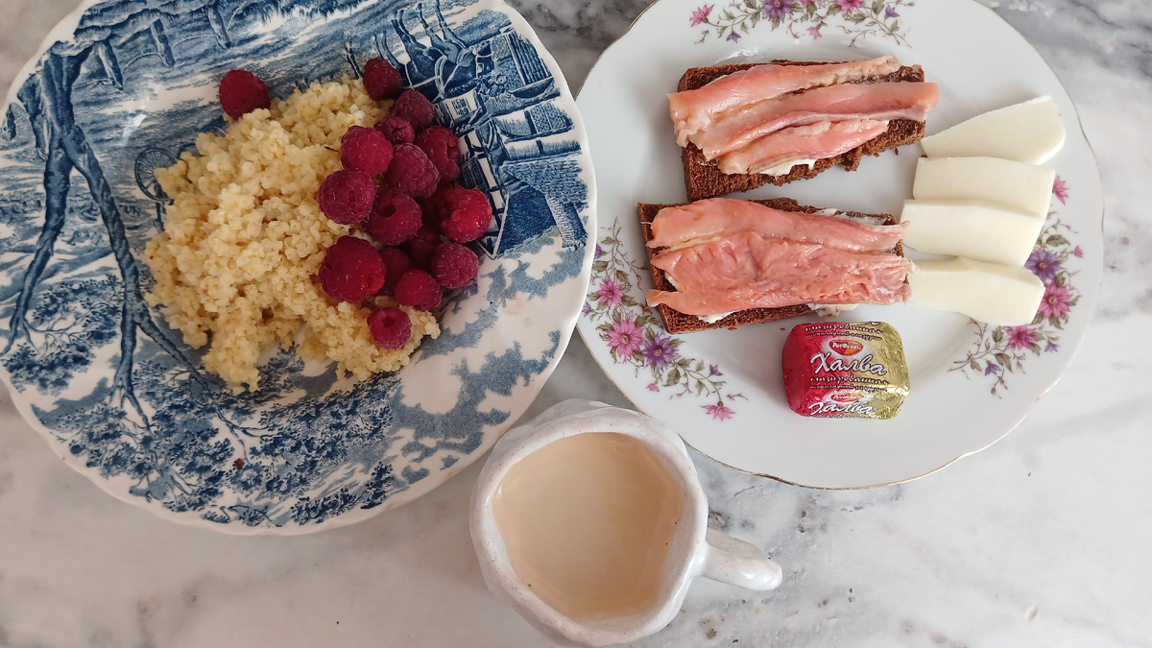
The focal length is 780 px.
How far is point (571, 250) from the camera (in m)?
0.238
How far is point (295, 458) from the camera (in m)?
0.241
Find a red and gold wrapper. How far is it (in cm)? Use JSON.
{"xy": [845, 371], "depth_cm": 28.4}
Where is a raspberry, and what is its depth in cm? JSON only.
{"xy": [351, 270], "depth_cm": 23.8}
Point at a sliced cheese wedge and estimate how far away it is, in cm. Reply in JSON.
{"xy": [972, 229], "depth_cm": 30.7}
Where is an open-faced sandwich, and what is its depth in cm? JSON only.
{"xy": [793, 120], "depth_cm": 30.6}
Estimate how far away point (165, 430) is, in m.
0.239
